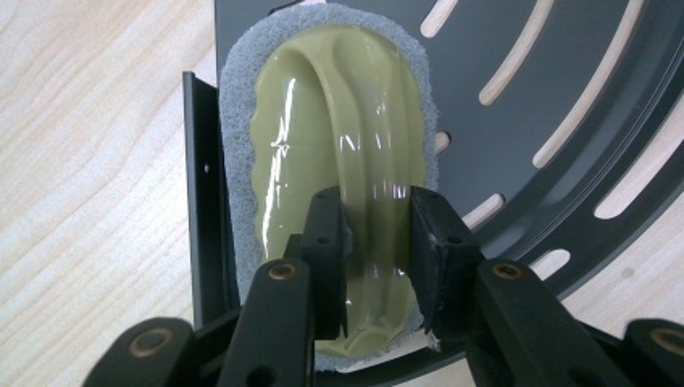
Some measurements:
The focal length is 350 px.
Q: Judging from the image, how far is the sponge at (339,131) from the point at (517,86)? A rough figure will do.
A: approximately 11 centimeters
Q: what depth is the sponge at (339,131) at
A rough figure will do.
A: approximately 9 centimeters
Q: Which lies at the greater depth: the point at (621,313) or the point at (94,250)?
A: the point at (621,313)
